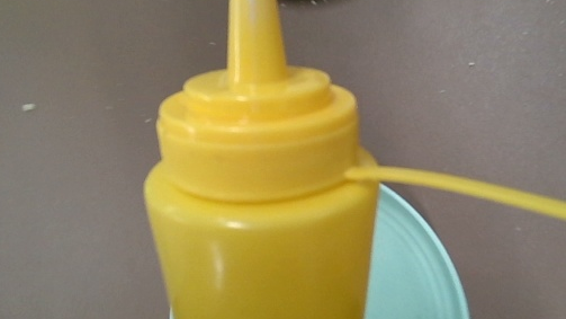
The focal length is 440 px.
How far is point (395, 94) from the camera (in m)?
0.281
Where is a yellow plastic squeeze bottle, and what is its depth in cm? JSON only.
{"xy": [261, 224], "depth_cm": 7.8}
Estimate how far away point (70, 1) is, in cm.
41.0
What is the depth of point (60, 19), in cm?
41.3
